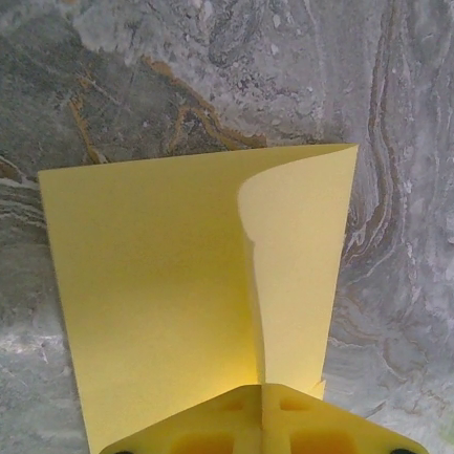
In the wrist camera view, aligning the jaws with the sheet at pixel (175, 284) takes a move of 23 millimetres left and 14 millimetres up.
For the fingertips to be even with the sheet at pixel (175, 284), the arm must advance 30 millimetres.
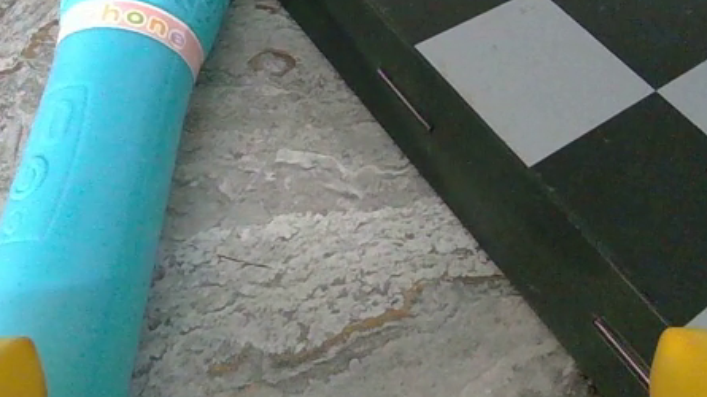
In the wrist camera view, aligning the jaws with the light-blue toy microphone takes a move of 50 millimetres left and 10 millimetres up.
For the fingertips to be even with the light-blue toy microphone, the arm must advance 47 millimetres.
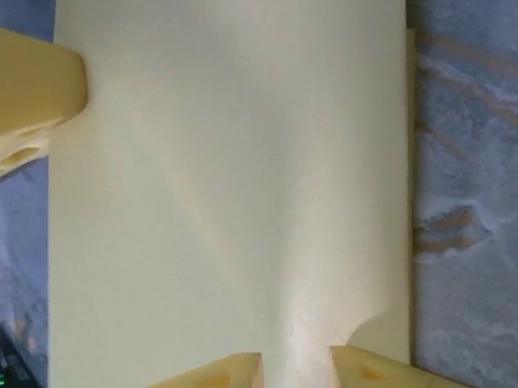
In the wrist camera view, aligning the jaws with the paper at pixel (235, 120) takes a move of 11 millimetres left and 39 millimetres up.
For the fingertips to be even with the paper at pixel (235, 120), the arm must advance 25 millimetres.
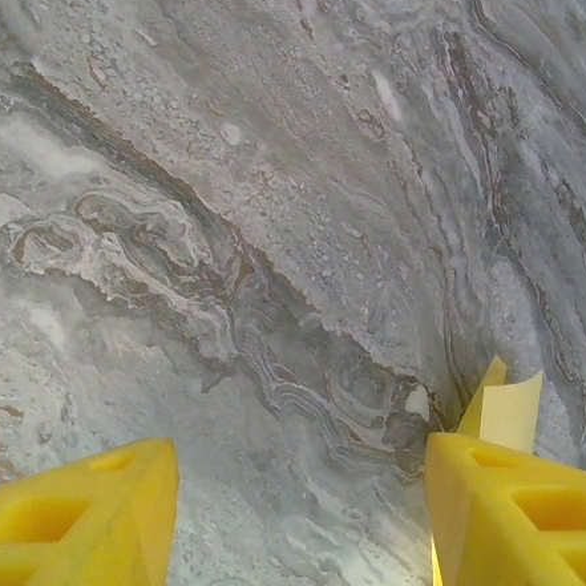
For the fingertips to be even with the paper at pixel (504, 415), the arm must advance 164 millimetres.
